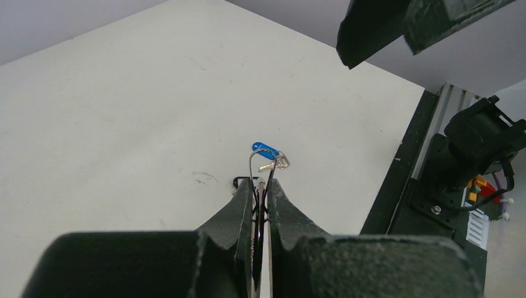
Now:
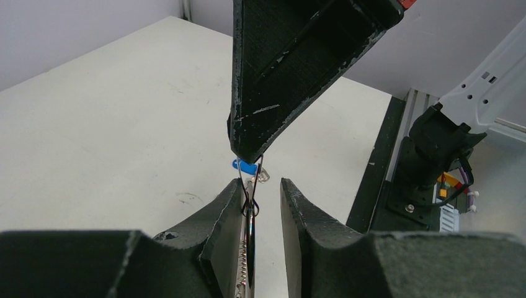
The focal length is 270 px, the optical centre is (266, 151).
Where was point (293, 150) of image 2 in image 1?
[315, 138]
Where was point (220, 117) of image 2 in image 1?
[243, 99]
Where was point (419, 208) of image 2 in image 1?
[446, 210]
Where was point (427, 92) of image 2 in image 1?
[463, 88]
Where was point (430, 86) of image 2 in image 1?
[468, 82]
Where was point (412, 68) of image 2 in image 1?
[450, 61]
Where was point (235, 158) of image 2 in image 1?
[255, 141]
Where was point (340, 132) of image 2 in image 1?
[366, 123]
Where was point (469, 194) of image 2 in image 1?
[502, 201]
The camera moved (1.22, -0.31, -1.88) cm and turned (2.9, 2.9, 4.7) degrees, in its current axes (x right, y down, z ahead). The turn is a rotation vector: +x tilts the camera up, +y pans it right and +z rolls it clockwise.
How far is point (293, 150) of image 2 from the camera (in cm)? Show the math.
In image 1: (315, 138)
Lens distortion: small
With the camera's turn undone = (315, 138) rotated by (-2.9, -2.9, -4.7) degrees = (300, 148)
Shift in x = 300 − 293 = 7 px, too small to triangulate
Estimated depth ≈ 50.5 cm
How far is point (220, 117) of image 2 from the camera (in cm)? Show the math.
In image 1: (243, 99)
Lens distortion: small
With the camera's turn undone = (243, 99) rotated by (-2.9, -2.9, -4.7) degrees = (226, 115)
Shift in x = 226 − 220 = 6 px, too small to triangulate
Estimated depth ≈ 54.5 cm
